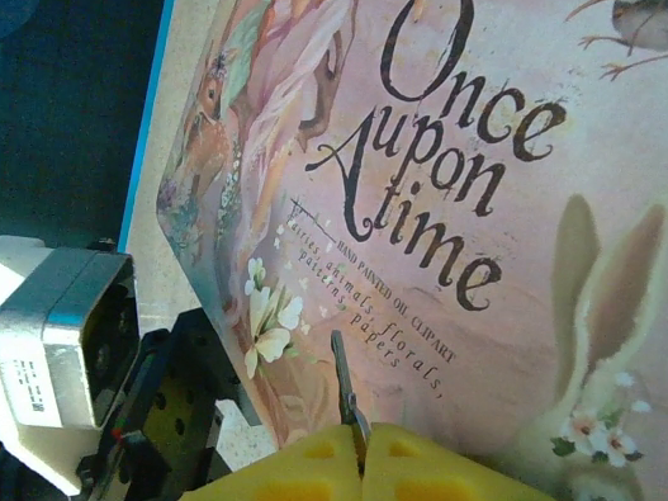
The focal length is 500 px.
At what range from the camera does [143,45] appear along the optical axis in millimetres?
648

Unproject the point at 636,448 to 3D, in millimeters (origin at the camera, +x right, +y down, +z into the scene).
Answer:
(41, 27, 64)

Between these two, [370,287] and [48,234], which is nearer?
[370,287]

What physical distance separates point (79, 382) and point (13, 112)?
57.4 centimetres

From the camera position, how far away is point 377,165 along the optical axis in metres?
0.118

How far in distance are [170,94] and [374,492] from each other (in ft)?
1.807

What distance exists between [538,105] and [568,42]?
0.011 metres

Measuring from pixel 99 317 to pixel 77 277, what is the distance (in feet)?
0.046

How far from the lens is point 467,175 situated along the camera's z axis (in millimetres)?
95

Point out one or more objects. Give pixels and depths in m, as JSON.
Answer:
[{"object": "key", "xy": [344, 383], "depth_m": 0.107}, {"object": "pink tin", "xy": [481, 212], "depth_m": 0.091}]

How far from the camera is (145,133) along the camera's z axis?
0.657 metres

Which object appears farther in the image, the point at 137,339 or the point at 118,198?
the point at 118,198

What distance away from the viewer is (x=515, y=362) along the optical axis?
0.081m

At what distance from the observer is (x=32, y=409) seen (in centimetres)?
14.3

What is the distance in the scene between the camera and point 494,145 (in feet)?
0.297

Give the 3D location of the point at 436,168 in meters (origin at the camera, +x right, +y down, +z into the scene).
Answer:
(0.021, -0.017, 0.102)

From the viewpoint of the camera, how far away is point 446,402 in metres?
0.091

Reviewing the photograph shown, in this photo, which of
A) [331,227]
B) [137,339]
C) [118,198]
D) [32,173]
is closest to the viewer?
[331,227]
